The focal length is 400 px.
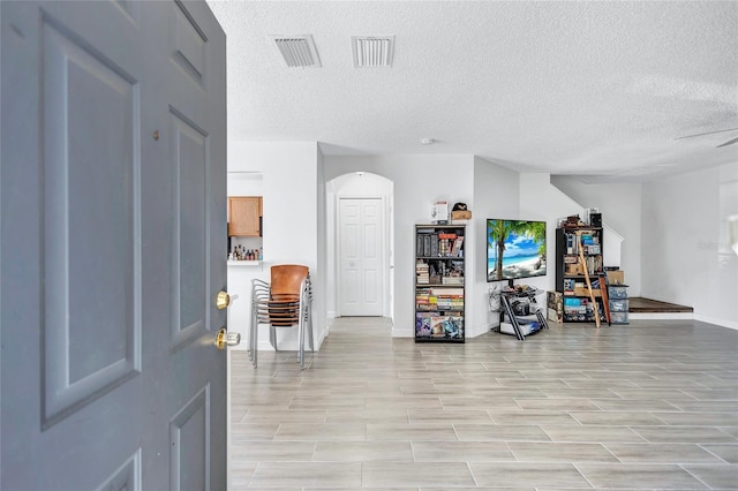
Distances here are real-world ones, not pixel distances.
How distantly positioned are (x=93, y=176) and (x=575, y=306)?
702 cm

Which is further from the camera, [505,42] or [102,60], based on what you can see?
[505,42]

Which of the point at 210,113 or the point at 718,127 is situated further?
the point at 718,127

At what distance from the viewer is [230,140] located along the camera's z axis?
15.4 feet

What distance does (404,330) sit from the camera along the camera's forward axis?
18.1 ft

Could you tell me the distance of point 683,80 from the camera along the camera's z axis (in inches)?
113

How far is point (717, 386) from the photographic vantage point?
361cm

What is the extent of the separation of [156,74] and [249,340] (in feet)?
12.6

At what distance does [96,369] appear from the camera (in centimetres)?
64

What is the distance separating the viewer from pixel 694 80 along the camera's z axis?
113 inches

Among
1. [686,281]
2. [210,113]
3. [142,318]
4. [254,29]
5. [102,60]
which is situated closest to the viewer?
[102,60]

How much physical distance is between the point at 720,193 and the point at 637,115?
12.0ft

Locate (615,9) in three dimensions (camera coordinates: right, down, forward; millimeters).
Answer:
(1251, -1198, 2057)

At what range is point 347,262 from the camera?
689 centimetres

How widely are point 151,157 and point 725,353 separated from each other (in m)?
6.12

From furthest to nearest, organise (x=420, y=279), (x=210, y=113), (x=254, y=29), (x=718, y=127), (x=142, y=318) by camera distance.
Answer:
(x=420, y=279), (x=718, y=127), (x=254, y=29), (x=210, y=113), (x=142, y=318)

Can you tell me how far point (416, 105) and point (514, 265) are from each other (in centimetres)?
346

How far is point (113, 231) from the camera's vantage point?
0.69m

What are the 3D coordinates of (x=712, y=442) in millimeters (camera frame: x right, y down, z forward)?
(2226, 1276, 2627)

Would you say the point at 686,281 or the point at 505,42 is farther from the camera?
the point at 686,281

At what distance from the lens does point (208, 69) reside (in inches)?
44.6

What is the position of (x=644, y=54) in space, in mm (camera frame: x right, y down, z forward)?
(1707, -1184, 2512)

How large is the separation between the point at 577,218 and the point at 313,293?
4499 mm
